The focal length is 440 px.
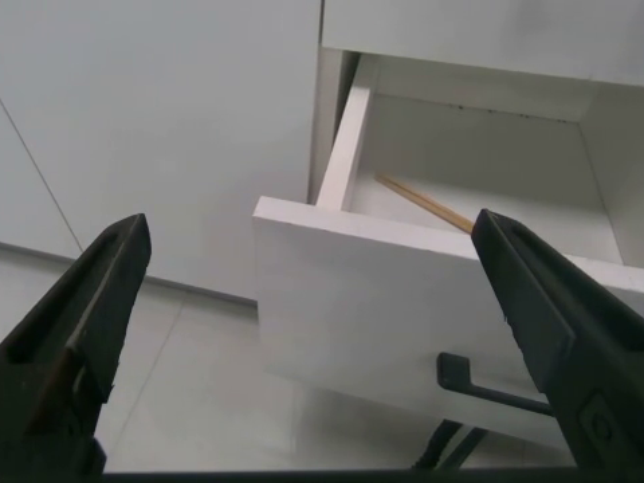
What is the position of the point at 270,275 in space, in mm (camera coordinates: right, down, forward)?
(-35, 22, 284)

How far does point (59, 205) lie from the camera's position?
604 millimetres

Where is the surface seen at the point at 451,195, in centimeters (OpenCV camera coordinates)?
(14.6, -5.3, 52.1)

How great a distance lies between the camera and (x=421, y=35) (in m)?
0.358

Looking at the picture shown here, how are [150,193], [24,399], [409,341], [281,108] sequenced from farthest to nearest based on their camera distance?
[150,193]
[281,108]
[409,341]
[24,399]

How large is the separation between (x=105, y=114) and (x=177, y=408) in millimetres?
425

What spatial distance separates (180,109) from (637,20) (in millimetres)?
387

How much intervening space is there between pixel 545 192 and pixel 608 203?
64mm

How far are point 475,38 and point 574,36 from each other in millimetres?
69

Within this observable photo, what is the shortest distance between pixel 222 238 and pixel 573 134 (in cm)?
48.2

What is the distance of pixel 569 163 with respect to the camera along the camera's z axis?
57.2 cm

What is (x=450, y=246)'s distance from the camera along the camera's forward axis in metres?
0.241

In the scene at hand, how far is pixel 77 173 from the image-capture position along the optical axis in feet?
1.788

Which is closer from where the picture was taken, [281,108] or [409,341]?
[409,341]

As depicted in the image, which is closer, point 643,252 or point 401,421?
point 643,252

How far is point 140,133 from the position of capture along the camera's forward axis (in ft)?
1.579

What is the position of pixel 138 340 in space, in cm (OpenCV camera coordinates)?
(-30.3, 16.2, 69.6)

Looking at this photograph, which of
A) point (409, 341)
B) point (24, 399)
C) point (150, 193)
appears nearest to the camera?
point (24, 399)

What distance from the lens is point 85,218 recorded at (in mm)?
611

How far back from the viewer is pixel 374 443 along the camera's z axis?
63.9 centimetres

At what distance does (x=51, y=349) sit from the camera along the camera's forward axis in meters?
0.077

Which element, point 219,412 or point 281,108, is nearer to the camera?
point 281,108

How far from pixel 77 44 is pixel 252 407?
519 mm
